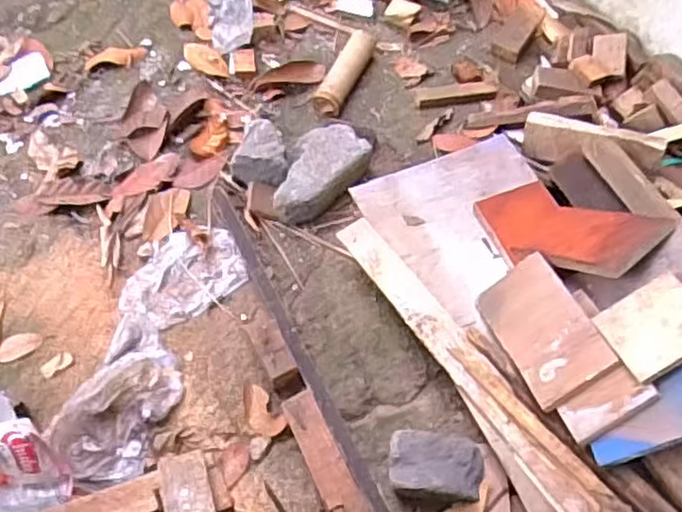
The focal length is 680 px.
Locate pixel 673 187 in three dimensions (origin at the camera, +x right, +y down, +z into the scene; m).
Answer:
(0.514, -0.106, 1.057)

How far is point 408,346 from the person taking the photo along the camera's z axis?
0.998 metres

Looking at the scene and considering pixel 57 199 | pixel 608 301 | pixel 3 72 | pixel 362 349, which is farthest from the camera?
pixel 3 72

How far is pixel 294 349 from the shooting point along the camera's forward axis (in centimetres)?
94.6

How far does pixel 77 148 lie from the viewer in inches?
45.20

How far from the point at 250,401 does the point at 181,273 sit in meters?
0.231

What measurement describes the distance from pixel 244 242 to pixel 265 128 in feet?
0.622

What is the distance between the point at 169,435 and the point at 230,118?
546mm

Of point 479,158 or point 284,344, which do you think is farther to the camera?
point 479,158

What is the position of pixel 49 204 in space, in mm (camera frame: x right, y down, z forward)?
(-465, -82, 1094)

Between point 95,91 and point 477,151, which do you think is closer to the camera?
point 477,151

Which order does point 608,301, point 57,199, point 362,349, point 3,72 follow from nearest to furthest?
point 608,301 < point 362,349 < point 57,199 < point 3,72

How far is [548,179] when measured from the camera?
1080 millimetres

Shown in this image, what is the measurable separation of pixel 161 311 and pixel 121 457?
0.217 m

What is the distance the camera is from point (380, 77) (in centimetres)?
124.8

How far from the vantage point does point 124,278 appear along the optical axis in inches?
40.87

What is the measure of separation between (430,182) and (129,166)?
1.623ft

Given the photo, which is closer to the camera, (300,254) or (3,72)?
(300,254)

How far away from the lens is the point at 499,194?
3.420 feet

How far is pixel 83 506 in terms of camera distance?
2.092 ft

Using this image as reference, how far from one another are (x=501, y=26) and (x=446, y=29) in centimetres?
10.4

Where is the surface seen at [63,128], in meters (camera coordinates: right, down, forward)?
(-0.475, -0.218, 1.174)

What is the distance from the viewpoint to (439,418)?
3.140 feet
